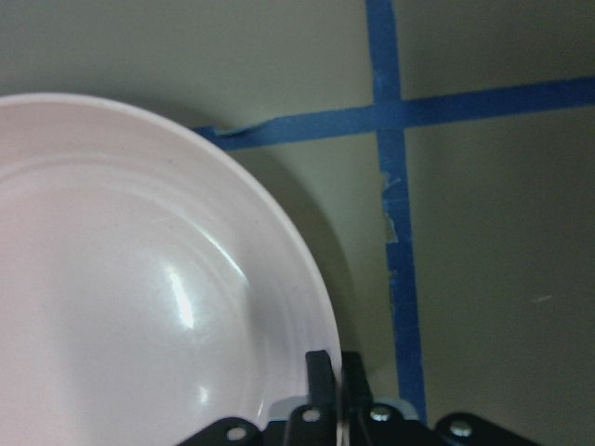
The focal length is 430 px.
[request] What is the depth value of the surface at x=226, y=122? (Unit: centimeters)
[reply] Approximately 16.4 centimeters
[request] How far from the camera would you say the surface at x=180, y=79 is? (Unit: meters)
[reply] Approximately 0.163 meters
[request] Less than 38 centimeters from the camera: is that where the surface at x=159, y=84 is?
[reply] Yep
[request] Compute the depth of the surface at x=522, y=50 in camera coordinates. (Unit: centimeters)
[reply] Approximately 15.4 centimeters
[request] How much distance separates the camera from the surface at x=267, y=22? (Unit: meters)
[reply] Approximately 0.159 meters
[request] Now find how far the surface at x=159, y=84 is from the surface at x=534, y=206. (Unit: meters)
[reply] Approximately 0.149 meters
